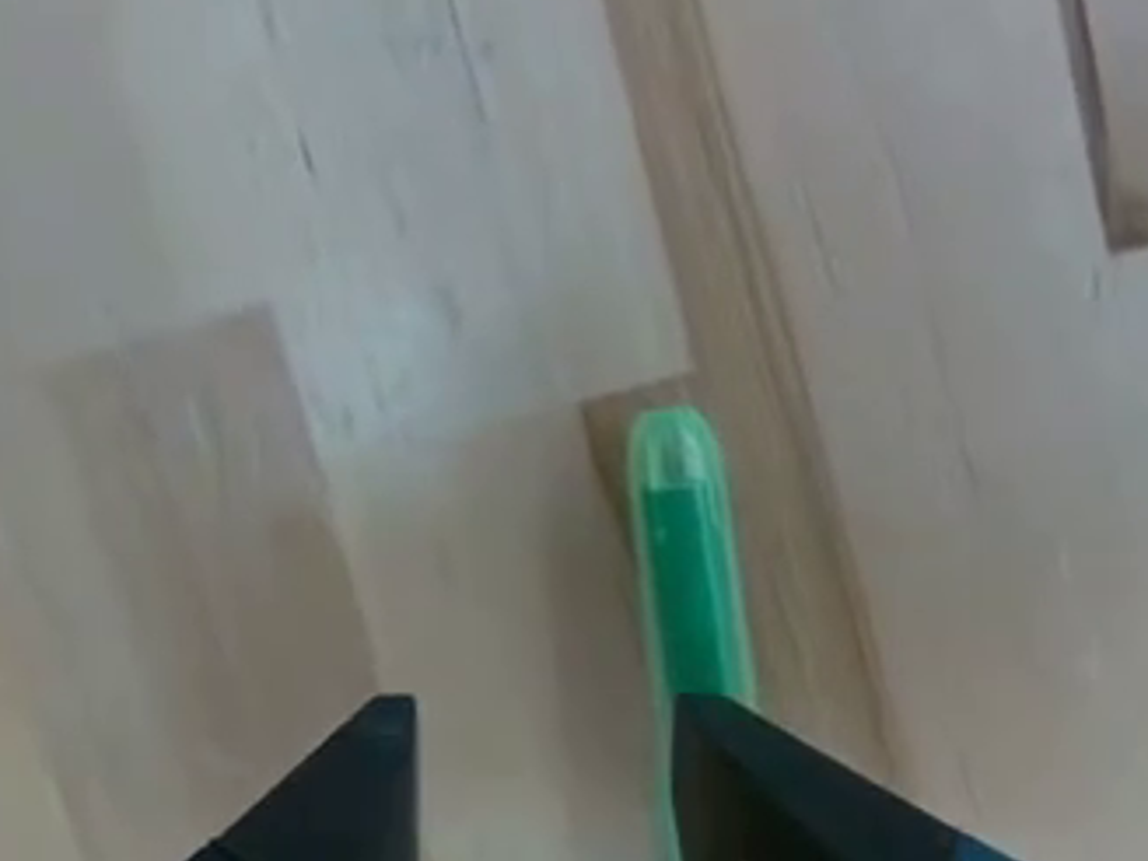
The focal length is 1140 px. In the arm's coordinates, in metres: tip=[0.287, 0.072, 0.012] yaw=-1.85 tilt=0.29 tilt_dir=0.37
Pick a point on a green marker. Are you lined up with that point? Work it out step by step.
Green marker: at (680, 484)
Going straight down, the gripper lands at: (586, 688)
Offset right in the picture ≈ 0.011 m
Offset up in the picture ≈ 0.025 m
Picture right, in the arm's axes = (cos(yaw), sin(yaw)) = (cos(-1.85), sin(-1.85)) = (-0.276, -0.961)
Picture up, in the arm's axes = (-sin(yaw), cos(yaw)) = (0.961, -0.276)
Move = offset right × picture right + offset up × picture up = 0.011 × (-0.276, -0.961) + 0.025 × (0.961, -0.276) = (0.021, -0.017) m
Target = tip + move = (0.287, 0.072) + (0.021, -0.017) = (0.308, 0.055) m
Distance to move = √(0.021² + (-0.017)²) = 0.027 m
Lined up (within 0.02 m)? 0.027 ≥ 0.02, so no
